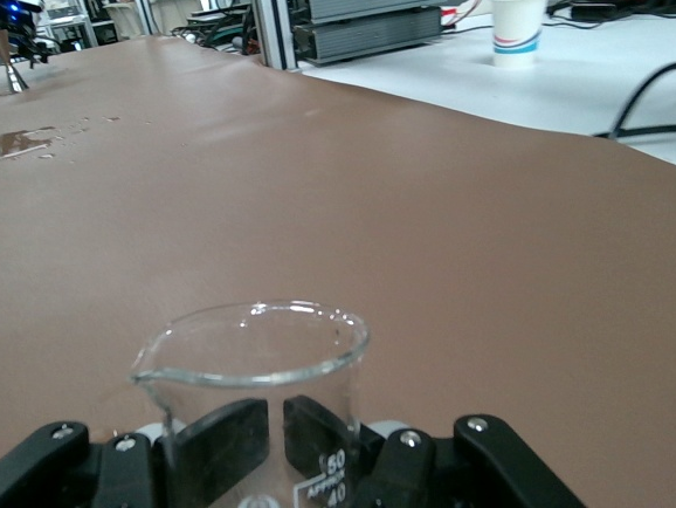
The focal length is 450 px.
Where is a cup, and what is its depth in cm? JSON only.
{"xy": [516, 11], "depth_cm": 56.2}
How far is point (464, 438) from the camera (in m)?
0.101
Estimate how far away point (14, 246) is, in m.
0.322
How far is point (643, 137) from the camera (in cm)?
34.7
